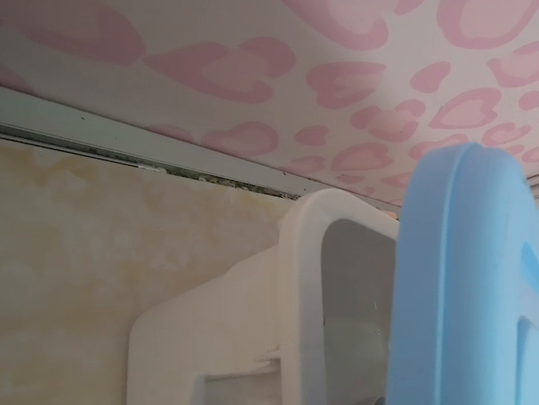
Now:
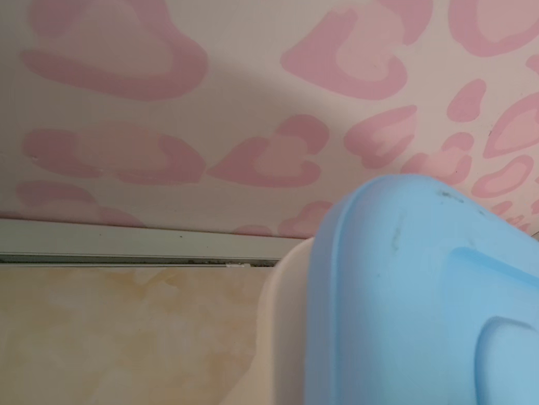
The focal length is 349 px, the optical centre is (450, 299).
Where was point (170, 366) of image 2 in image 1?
[79, 268]
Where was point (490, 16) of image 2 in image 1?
[472, 18]
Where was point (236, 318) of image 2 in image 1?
[154, 229]
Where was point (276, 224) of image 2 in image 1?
[201, 132]
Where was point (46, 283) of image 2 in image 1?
out of view
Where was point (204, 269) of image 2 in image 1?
[119, 166]
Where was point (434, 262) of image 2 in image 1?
moved
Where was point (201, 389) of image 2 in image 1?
[115, 298]
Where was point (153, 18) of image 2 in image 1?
out of view
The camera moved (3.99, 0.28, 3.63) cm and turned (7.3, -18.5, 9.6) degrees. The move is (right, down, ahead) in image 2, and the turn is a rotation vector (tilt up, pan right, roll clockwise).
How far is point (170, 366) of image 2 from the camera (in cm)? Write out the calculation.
Same point in image 1: (79, 268)
Lens distortion: small
With the camera's turn undone = (79, 268) rotated by (-7.3, 18.5, -9.6) degrees = (264, 355)
Disparity in x = 264 − 170 = 94 px
Pixels from centre = 264 − 450 = -186 px
Depth = (focal length × move right − pixels from centre × move ahead) ÷ disparity = (349 × 3.99 − (-186) × 3.63) ÷ 94 = (1392.51 − (-675.18)) ÷ 94 = 2067.69 ÷ 94 = 22.0 cm
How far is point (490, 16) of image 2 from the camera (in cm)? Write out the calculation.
Same point in image 1: (472, 18)
Lens distortion: small, but non-square pixels can throw off triangulation
Depth by eye ≈ 20.1 cm
